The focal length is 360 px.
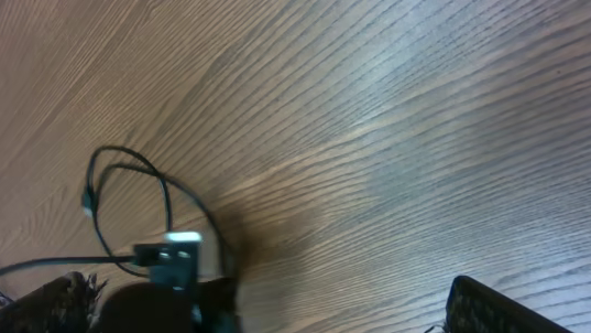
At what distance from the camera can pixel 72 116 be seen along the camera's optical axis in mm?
457

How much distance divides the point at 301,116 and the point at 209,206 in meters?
0.16

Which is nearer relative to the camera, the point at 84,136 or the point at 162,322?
the point at 162,322

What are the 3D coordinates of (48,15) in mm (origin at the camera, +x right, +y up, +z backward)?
(-307, 187, -421)

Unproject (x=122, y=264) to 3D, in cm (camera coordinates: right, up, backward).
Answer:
(-25.0, -14.1, -50.3)

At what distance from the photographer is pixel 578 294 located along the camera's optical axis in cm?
28.0

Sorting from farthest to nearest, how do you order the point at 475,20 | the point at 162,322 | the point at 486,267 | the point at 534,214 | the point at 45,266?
the point at 45,266 > the point at 486,267 > the point at 534,214 > the point at 475,20 > the point at 162,322

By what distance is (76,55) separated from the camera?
0.42 metres

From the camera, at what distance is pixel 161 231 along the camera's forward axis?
1.473 ft

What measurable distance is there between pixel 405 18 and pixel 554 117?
124 millimetres

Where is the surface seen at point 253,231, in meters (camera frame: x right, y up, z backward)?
(-0.046, -0.070, -0.387)

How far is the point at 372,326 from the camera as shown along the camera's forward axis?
1.188ft

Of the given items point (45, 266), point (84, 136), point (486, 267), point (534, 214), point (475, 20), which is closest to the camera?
point (475, 20)

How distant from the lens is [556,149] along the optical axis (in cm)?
25.8

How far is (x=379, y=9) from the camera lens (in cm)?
27.6

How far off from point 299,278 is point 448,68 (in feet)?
0.81

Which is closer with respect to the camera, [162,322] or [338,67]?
[162,322]

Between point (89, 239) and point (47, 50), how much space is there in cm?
27.4

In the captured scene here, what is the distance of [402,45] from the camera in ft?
0.91

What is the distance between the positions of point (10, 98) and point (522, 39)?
63.3 centimetres

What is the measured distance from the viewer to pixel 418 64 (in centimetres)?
27.6

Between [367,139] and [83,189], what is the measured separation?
41.2 cm

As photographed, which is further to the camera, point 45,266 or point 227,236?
point 45,266
